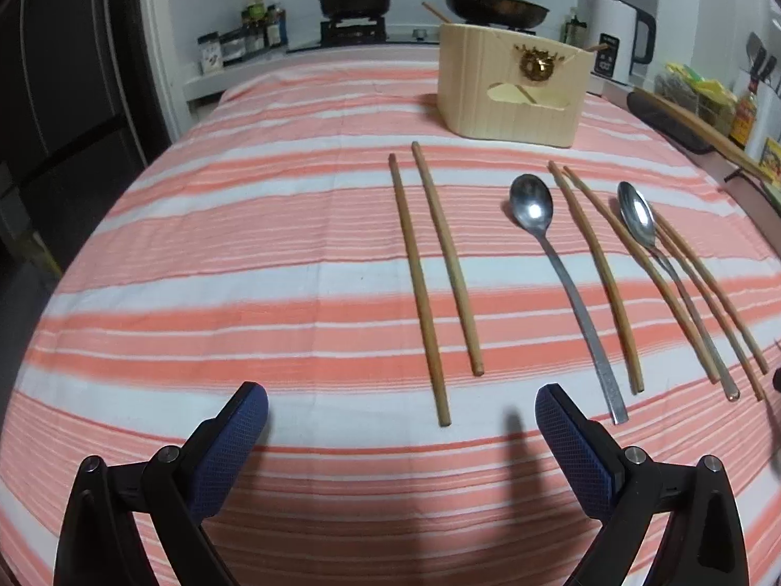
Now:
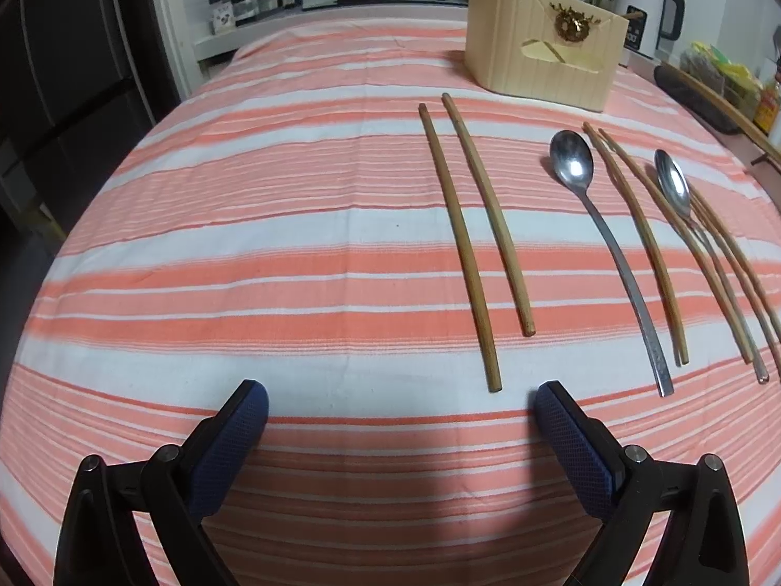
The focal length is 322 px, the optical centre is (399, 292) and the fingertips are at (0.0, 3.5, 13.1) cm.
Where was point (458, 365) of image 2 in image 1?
[411, 402]
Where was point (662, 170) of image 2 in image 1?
[626, 202]
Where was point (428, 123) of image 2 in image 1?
[396, 174]
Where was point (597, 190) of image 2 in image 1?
[557, 230]
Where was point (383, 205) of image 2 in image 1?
[350, 258]
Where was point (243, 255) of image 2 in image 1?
[226, 304]
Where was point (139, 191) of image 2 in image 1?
[132, 236]
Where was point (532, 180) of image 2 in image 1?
[492, 226]
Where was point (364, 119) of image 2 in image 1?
[337, 171]
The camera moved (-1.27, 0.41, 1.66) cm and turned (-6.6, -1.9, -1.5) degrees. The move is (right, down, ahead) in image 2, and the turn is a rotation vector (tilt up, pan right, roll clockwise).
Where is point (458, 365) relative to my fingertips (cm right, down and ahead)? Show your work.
Match in image 1: (411, 402)
Lens distortion: small
With the camera's turn undone = (411, 402) rotated by (6.6, 1.9, 1.5) degrees = (419, 363)
Parallax in x = 419 - 458 = -39 px
Pixels from centre = 419 - 399 = 20 px
Depth = (focal length · move right - pixels from centre · move ahead) / parallax = (322 · (-1.27) - 20 · 1.66) / (-39) = (-408.94 - 33.2) / (-39) = -442.14 / (-39) = 11.3 cm
Right of the camera = (x - centre x) · depth / focal length = (458 - 399) · 11.3 / 322 = 2.1 cm
Down from the camera = (y - centre y) · depth / focal length = (365 - 292) · 11.3 / 322 = 2.6 cm
From the fingertips = (right, down, depth) - fingertips = (2.1, 2.6, 11.3) - (0.0, 3.5, 13.1) = (2.1, -0.9, -1.8) cm
If I closed now, would that point be between the fingertips? maybe
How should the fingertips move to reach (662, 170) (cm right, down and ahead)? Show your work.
Match in image 1: (626, 202)
Lens distortion: too large to triangulate
Depth ≈ 16.8 cm
Right of the camera ≈ 19.9 cm
Down from the camera ≈ -9.2 cm
From the fingertips = (right, down, depth) - fingertips = (19.9, -9.2, 16.8) - (0.0, 3.5, 13.1) = (19.9, -12.7, 3.7) cm
If I closed now, would that point be between the fingertips? no
